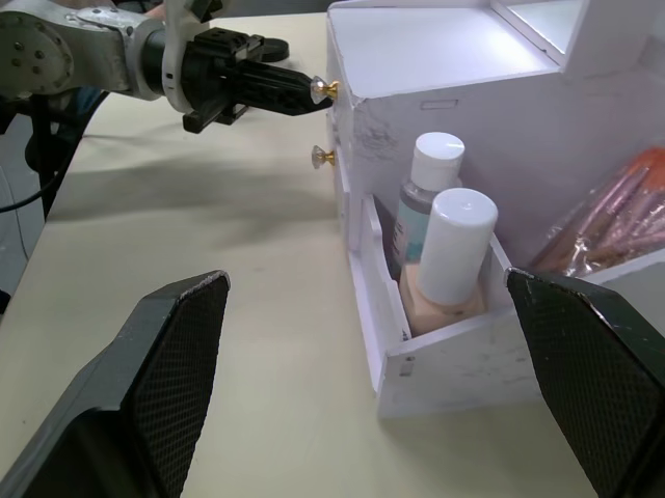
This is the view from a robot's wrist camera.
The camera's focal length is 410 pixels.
The surface at <377, 322> has a depth from the camera of 22.3 centimetres.
Of the surface at <619, 429> and the surface at <512, 73>, the one nearer the lens is the surface at <619, 429>.
The z-distance from the camera to the surface at <424, 104> is 21.3 centimetres.
Of the surface at <511, 293> and the surface at <645, 200>, the one sitting further away is the surface at <645, 200>.
